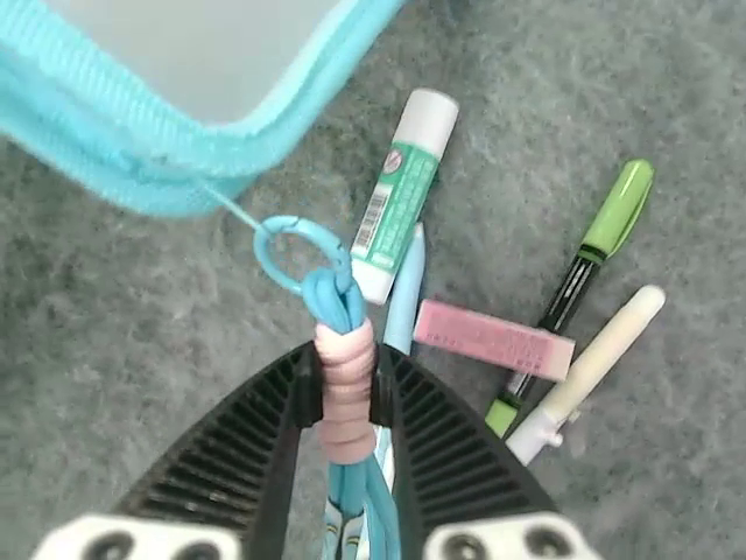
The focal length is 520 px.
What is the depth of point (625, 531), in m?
0.228
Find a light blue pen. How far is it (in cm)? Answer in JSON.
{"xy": [406, 292], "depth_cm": 20.4}
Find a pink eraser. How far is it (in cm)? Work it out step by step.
Pixel: (492, 338)
Edges: (417, 320), (570, 362)
Size in pixels = sqrt((570 - 417)^2 + (362 - 320)^2) = 159 px
Real size ≈ 6.0 cm
Distance from the camera = focal length * real size / size in pixels = 520 * 6.0 / 159 = 19.6 cm
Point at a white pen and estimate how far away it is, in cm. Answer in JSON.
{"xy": [588, 369], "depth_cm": 21.5}
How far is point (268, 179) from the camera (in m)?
0.206
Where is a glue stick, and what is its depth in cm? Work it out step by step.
Pixel: (396, 186)
Edges: (375, 185), (423, 204)
Size in pixels = sqrt((423 - 375)^2 + (204 - 185)^2) = 52 px
Real size ≈ 2.0 cm
Distance from the camera = focal length * real size / size in pixels = 520 * 2.0 / 52 = 20.0 cm
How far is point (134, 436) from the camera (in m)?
0.203
